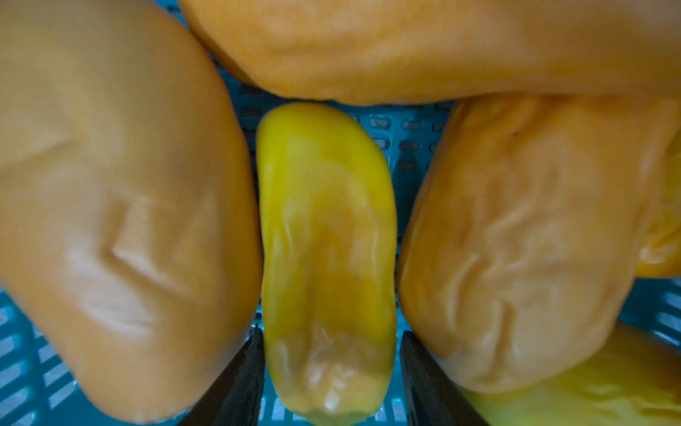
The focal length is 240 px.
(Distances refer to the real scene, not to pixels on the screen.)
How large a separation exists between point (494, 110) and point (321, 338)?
8.2 cm

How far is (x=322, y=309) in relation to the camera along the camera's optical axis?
0.076 meters

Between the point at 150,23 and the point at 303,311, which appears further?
the point at 303,311

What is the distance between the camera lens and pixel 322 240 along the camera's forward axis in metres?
0.074

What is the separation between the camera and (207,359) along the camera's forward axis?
7.3cm

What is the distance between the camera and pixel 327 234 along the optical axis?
0.074m

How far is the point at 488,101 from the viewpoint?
6.8cm

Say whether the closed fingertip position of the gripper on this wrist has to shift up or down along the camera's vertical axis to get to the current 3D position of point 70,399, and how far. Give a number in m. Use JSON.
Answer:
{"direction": "down", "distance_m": 0.025}

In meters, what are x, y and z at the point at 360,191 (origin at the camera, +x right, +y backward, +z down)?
(0.008, -0.072, -0.005)

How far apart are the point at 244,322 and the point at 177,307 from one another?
0.080ft

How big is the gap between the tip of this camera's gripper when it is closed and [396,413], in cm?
6.7

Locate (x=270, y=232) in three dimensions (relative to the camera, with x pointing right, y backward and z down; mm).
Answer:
(-20, -76, 7)

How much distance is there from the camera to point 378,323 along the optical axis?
0.255ft

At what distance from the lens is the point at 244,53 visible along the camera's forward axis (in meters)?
0.060

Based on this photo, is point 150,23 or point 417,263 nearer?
point 150,23

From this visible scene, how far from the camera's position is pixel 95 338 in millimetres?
60

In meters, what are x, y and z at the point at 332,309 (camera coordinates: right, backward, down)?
(0.000, -0.076, 0.030)

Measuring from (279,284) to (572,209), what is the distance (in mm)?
82

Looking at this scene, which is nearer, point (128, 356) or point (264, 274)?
point (128, 356)

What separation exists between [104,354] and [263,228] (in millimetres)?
50

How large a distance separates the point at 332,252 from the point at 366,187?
21mm

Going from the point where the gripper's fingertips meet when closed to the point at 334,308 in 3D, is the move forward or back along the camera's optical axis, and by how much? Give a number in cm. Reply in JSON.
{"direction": "back", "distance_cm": 1.9}

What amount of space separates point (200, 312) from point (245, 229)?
2.4 cm

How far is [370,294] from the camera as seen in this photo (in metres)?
0.076

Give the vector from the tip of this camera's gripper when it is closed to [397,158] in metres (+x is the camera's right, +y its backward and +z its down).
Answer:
(0.030, -0.018, -0.072)
